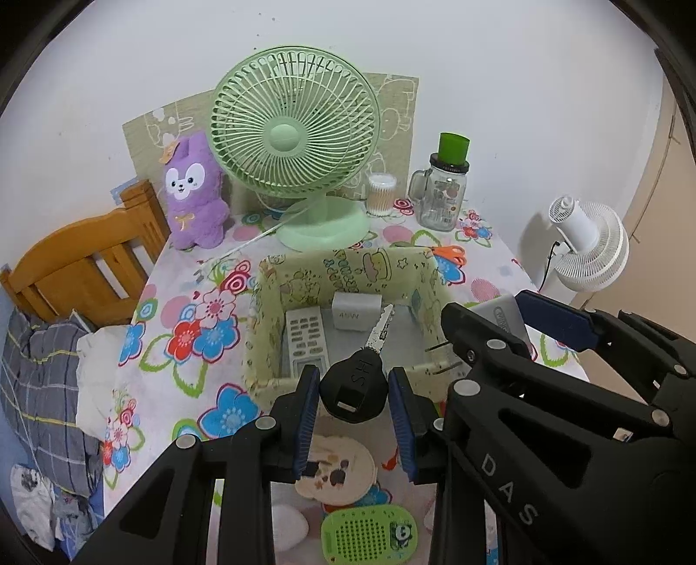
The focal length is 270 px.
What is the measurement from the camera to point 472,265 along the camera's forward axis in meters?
0.425

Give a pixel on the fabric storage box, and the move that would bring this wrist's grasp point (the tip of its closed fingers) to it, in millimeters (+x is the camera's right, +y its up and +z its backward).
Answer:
(348,272), offset (-3, 72, -178)

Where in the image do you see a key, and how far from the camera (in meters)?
(353, 385), 0.113 meters

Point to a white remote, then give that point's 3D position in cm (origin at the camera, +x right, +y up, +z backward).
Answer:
(306, 339), at (-5.1, -4.1, -29.9)

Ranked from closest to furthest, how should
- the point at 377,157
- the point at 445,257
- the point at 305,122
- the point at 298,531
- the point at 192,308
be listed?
the point at 298,531 < the point at 305,122 < the point at 192,308 < the point at 445,257 < the point at 377,157

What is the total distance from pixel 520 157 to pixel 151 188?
880mm

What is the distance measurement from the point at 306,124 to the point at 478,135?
449mm

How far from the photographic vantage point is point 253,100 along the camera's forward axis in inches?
8.25

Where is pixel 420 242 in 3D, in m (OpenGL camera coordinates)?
(0.125, 0.111, -0.462)

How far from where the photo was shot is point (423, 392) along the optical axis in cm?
22.9

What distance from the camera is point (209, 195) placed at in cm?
40.3

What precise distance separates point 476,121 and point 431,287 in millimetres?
456

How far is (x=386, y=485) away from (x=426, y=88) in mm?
636

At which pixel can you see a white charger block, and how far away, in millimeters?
(355, 311), 300 millimeters

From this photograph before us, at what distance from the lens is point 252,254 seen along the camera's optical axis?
1.442 feet

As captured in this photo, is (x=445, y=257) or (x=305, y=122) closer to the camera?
(x=305, y=122)

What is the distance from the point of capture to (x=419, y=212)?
1.580 feet

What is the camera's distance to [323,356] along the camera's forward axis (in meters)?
0.284

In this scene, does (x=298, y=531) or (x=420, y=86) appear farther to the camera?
(x=420, y=86)

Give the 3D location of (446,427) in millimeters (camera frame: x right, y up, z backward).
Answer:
(26, -33, -63)

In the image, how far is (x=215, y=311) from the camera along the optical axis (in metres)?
0.358
